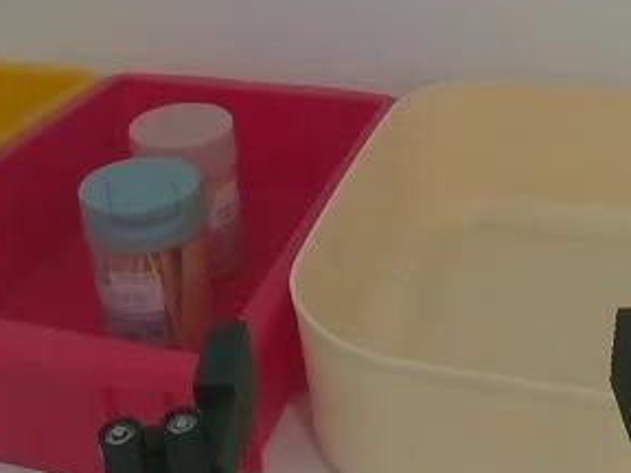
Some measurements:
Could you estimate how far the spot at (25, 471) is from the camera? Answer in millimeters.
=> The camera is separated from the spot at (25, 471) by 347 millimeters.
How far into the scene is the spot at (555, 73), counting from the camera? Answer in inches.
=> Seen from the camera, the spot at (555, 73) lies at a depth of 19 inches.
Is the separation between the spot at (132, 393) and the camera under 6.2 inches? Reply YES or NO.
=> NO
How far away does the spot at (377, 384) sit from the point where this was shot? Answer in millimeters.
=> The distance between the lens and the spot at (377, 384) is 277 millimeters.
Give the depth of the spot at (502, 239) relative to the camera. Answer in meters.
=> The spot at (502, 239) is at a depth of 0.47 meters.
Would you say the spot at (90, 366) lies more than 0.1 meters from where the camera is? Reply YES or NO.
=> YES
